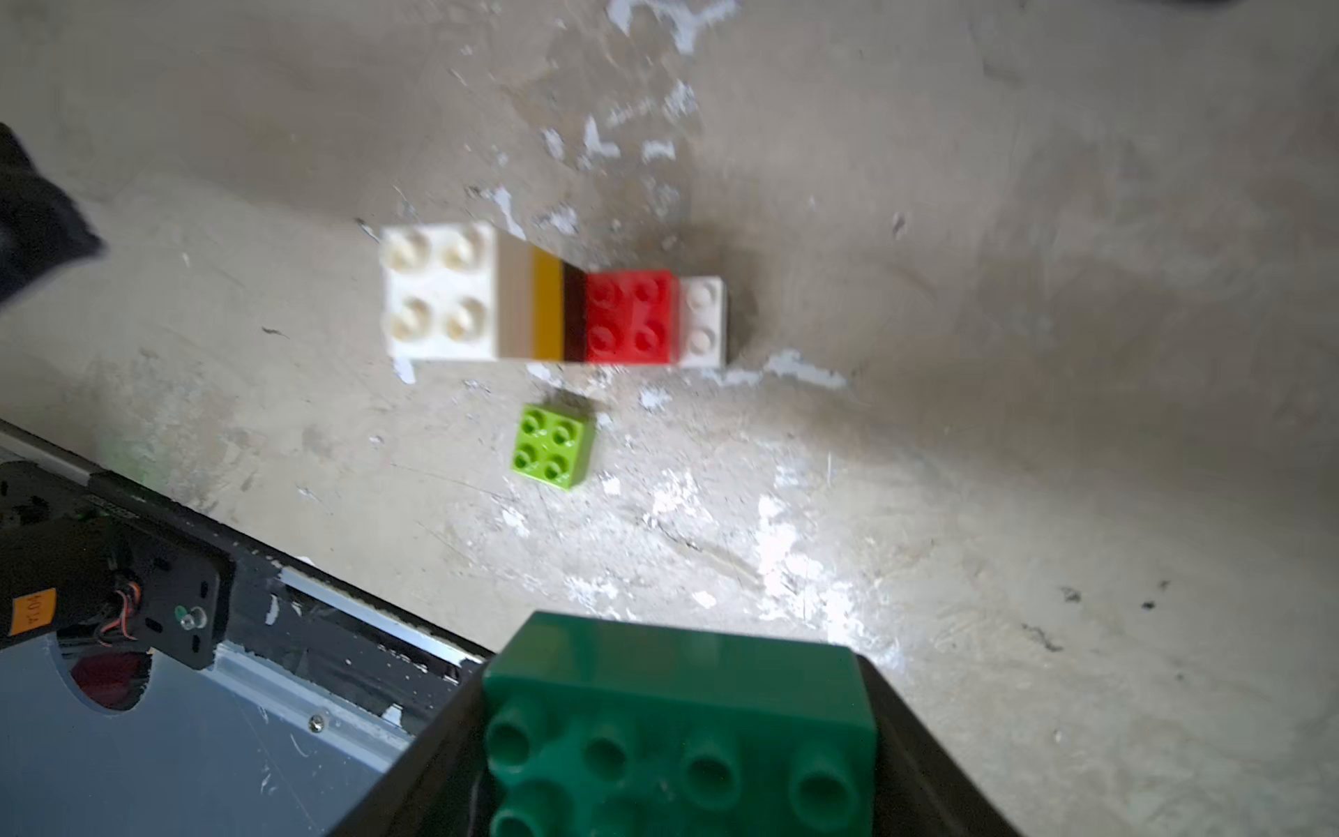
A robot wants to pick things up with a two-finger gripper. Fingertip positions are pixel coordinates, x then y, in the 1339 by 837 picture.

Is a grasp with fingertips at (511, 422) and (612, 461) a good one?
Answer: Yes

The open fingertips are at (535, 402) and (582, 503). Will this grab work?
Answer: No

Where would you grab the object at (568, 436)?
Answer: [[515, 413], [605, 478]]

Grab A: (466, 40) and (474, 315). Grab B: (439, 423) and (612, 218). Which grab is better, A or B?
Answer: B

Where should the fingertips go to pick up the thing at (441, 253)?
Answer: [[541, 418], [561, 192]]

